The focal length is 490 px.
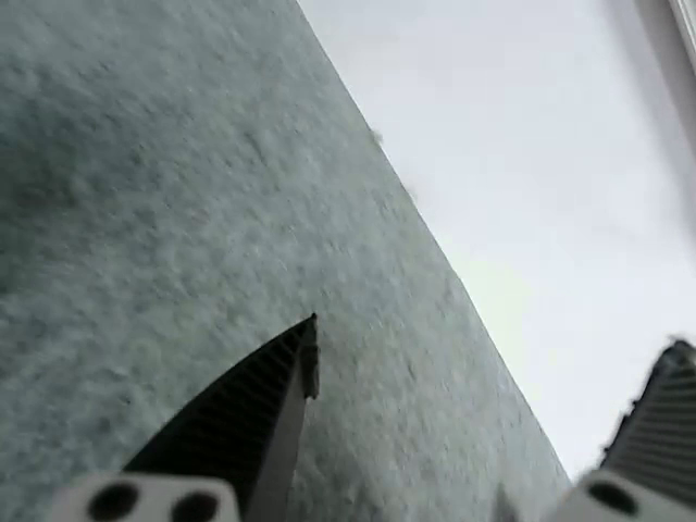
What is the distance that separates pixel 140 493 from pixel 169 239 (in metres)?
0.173

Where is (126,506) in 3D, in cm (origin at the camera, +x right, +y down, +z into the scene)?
(-3.2, 3.6, 7.2)

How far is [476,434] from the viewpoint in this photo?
421 millimetres

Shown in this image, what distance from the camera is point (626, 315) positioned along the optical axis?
48.9 centimetres

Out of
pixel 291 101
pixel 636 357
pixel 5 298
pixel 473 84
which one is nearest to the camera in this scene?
pixel 5 298

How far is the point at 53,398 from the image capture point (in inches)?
6.57

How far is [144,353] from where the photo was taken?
0.654ft

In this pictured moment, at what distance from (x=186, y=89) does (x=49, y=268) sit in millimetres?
144

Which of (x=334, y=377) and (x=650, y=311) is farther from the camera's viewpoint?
(x=650, y=311)

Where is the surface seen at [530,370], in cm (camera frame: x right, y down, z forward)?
(20.4, 12.3, 55.1)

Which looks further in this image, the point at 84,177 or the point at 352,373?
the point at 352,373

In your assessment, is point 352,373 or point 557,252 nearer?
point 352,373

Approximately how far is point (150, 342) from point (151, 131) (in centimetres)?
11.0

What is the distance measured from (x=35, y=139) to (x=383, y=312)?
0.245 m

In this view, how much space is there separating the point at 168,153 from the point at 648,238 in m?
0.417

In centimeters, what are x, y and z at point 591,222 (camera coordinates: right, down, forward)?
(22.5, -3.5, 45.7)

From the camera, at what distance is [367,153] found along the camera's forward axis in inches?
17.85

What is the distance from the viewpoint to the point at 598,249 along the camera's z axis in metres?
0.467

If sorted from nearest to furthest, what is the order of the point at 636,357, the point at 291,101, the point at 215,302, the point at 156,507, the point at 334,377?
the point at 156,507 < the point at 215,302 < the point at 334,377 < the point at 291,101 < the point at 636,357

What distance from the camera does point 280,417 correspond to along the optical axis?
99 mm

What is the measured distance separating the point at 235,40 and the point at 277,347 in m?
0.292

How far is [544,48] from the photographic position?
40.5cm

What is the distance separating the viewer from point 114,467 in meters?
0.175
